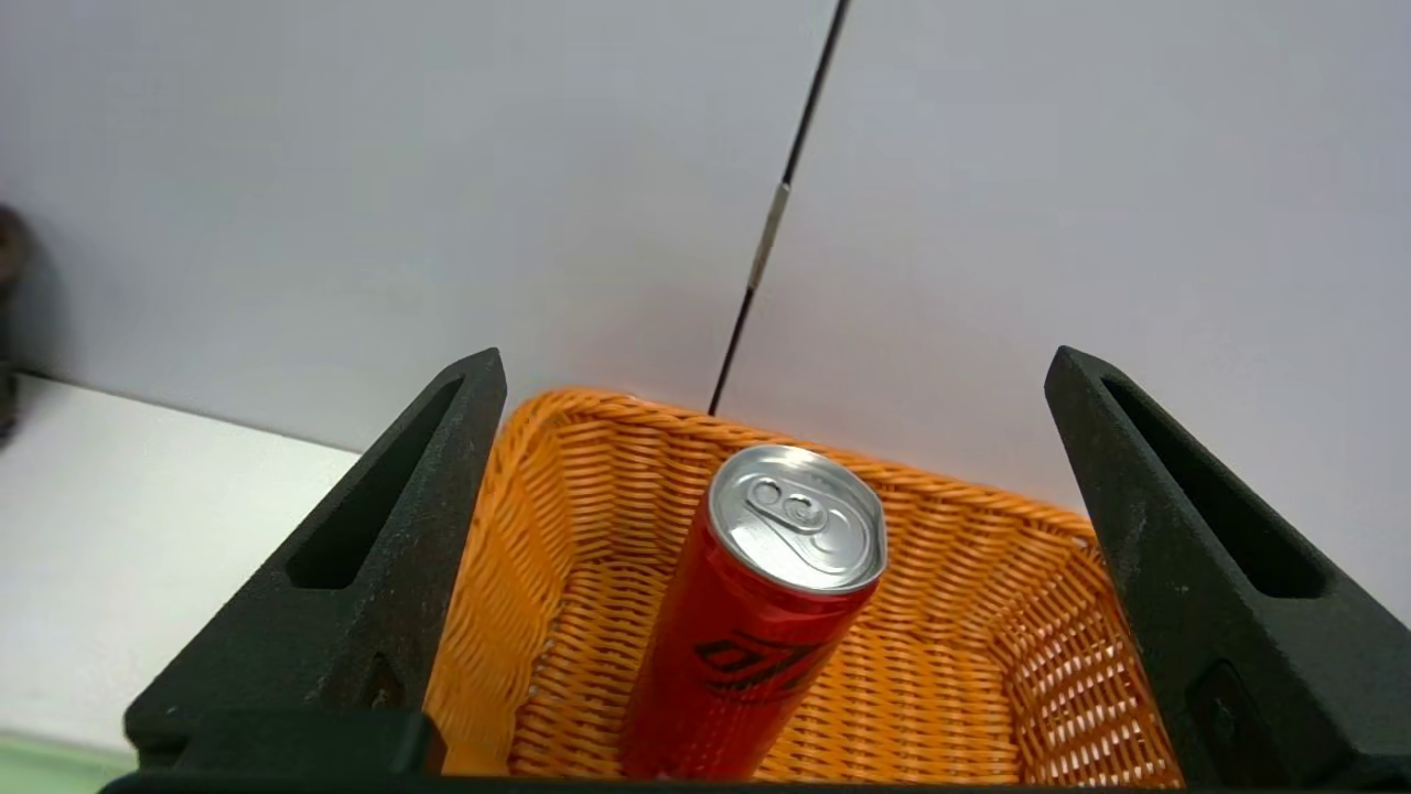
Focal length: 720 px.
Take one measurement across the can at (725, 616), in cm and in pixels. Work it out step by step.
Real size ≈ 5.3 cm
Endpoints: (666, 594), (830, 655)
Size in pixels = √((830 − 666)² + (655 − 594)²) = 175 px
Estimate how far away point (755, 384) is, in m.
0.324
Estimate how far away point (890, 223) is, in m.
0.268
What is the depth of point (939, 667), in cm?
35.2
